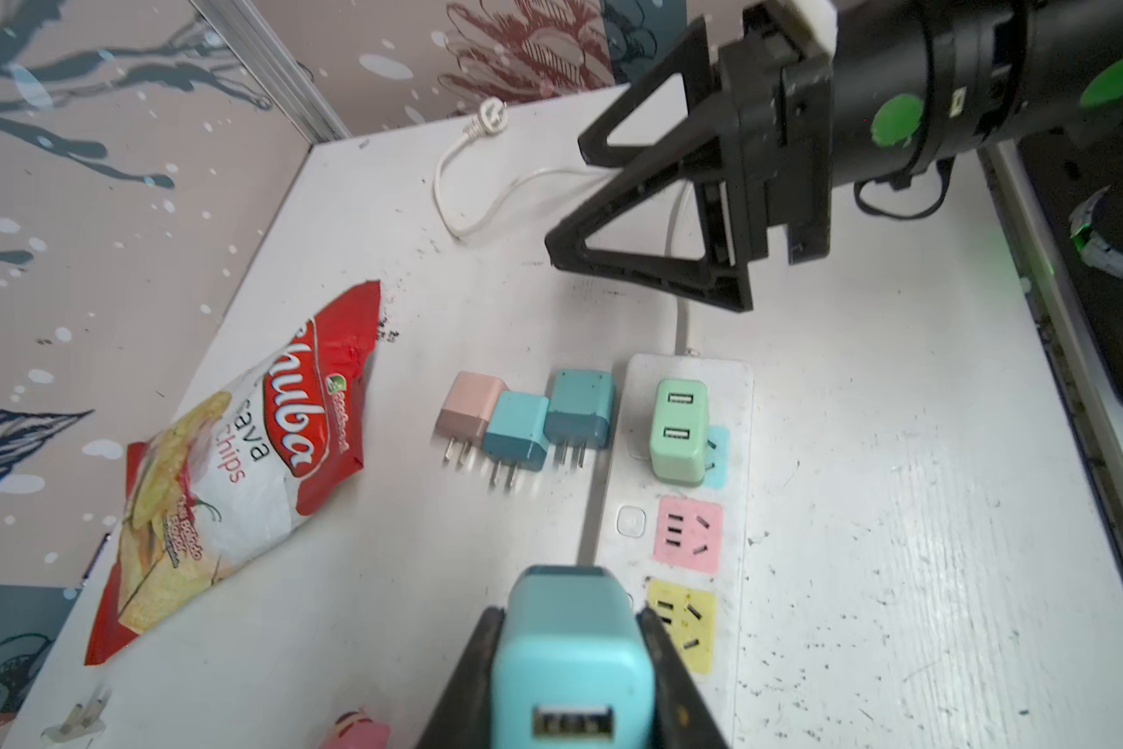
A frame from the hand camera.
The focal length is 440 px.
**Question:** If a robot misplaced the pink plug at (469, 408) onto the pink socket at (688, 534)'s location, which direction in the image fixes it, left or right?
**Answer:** left

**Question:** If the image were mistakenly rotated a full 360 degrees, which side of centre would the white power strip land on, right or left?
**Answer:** right

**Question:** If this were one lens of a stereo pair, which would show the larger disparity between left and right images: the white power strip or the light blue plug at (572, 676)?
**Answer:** the light blue plug

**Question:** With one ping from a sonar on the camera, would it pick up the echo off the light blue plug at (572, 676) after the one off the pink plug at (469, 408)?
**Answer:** no

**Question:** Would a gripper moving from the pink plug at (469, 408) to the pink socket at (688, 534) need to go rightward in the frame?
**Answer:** yes

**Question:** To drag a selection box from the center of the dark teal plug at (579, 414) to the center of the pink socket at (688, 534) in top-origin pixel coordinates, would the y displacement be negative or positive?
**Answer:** positive

